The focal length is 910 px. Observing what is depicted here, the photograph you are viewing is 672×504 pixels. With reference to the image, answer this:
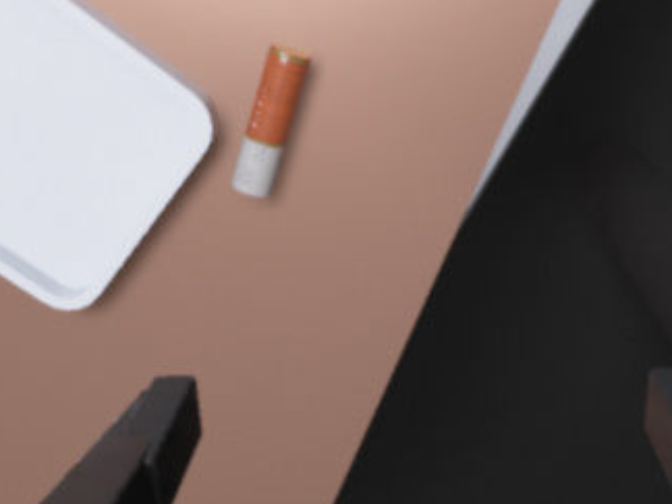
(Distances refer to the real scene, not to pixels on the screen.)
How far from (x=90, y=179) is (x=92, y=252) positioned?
3.5 cm

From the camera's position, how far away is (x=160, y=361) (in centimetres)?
46.4

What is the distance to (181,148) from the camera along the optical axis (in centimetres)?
42.3

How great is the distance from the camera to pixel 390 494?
49.18 inches

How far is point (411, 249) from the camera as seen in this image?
0.434m

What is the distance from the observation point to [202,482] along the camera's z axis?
1.595 feet

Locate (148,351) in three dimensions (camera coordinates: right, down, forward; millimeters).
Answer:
(-92, 50, 462)

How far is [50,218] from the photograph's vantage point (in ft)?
1.440

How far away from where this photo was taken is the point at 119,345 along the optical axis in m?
0.462

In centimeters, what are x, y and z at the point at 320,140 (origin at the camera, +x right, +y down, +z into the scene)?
(-0.7, -5.1, 41.9)

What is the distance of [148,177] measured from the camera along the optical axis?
1.406 feet
